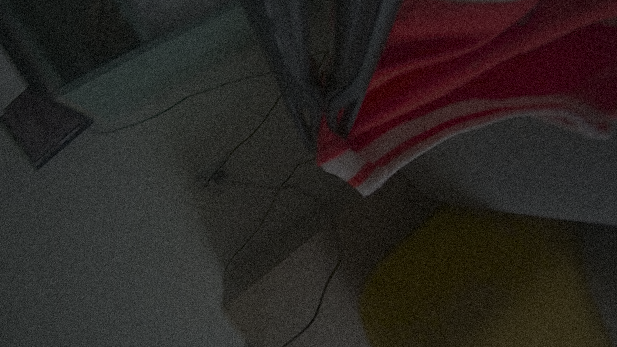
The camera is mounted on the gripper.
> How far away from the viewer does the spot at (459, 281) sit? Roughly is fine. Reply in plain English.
The camera is separated from the spot at (459, 281) by 48 centimeters.
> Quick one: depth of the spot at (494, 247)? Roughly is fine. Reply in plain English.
By my estimate, the spot at (494, 247) is 50 centimeters from the camera.
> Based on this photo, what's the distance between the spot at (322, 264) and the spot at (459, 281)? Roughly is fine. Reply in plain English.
From the spot at (322, 264) to the spot at (459, 281) it is 32 centimeters.
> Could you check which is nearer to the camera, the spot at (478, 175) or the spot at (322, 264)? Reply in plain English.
Comparing how far the spot at (478, 175) and the spot at (322, 264) are from the camera, the nearer is the spot at (478, 175).
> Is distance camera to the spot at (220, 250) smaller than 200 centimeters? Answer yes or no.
Yes.
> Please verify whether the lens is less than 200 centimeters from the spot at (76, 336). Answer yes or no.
Yes.
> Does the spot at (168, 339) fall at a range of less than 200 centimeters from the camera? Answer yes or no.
Yes.
